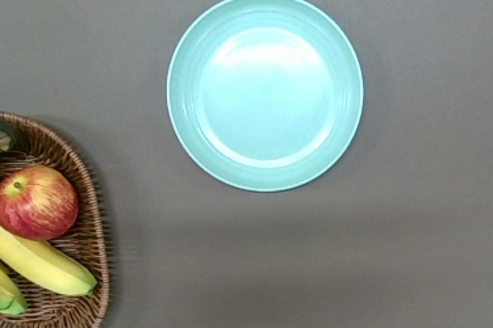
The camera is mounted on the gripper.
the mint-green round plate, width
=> It's about 196 mm across.
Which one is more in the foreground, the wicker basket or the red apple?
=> The red apple is closest.
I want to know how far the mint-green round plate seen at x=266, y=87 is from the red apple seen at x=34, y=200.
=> roughly 252 mm
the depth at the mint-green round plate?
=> Depth: 528 mm.
